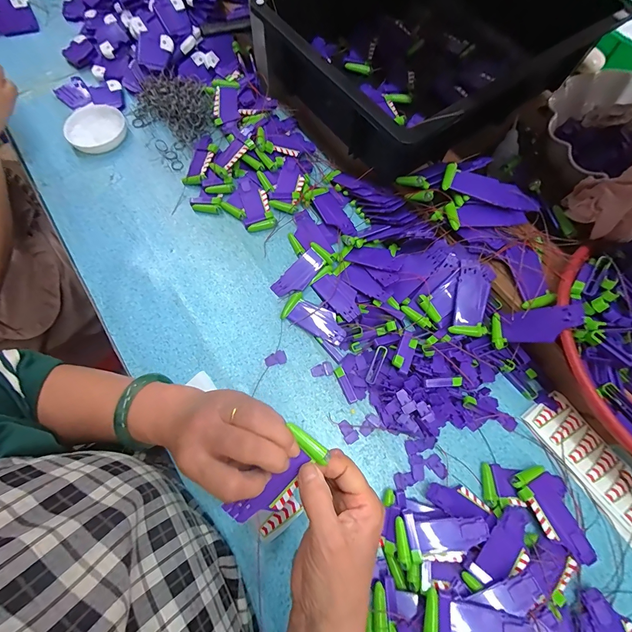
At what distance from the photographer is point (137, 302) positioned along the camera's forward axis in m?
0.437

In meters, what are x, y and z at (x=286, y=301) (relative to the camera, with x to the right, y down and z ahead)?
(-0.041, -0.020, 0.443)

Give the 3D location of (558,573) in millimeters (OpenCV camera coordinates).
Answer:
(238, 253, 325)

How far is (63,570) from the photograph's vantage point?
0.178 m

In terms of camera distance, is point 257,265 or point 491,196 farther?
point 257,265

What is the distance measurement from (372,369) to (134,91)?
0.621 m

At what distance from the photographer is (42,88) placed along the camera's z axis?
23.40 inches

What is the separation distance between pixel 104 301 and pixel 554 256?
562mm

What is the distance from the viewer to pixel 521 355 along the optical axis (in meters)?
0.394

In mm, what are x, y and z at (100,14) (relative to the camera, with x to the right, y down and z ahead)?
(-405, -565, 620)

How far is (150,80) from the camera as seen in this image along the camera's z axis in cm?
54.6

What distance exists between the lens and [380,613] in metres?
0.307

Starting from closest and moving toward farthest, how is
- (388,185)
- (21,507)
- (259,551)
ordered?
1. (21,507)
2. (259,551)
3. (388,185)

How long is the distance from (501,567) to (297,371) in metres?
0.279

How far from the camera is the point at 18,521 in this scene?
18.8 cm

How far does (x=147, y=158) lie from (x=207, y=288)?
26.0 centimetres

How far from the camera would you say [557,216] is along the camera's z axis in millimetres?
398

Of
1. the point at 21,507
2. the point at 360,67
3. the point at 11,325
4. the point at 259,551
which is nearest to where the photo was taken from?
the point at 21,507

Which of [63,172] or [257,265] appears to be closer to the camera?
[257,265]

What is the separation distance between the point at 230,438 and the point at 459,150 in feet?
1.680

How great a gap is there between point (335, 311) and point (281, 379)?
109 mm

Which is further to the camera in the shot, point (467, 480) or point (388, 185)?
point (388, 185)

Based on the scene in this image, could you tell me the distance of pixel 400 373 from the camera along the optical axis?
0.393 metres
